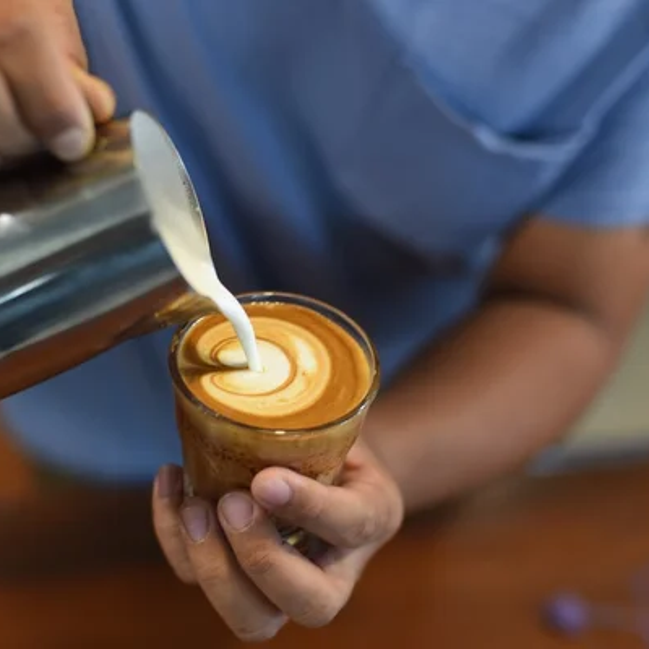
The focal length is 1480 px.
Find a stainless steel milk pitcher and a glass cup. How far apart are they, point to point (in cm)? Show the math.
Stainless steel milk pitcher: pixel (39, 265), depth ≈ 50.4 cm
Glass cup: pixel (263, 448), depth ≈ 54.7 cm
Gap in the image plane ≈ 10.1 cm
Depth gap = 54.7 − 50.4 = 4.3 cm
Total distance = √(gap in the image plane² + depth gap²) = √(10.1² + 4.3²) = 11.0 cm
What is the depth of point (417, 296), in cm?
80.7
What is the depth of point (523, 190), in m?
0.705
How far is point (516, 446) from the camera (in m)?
0.729
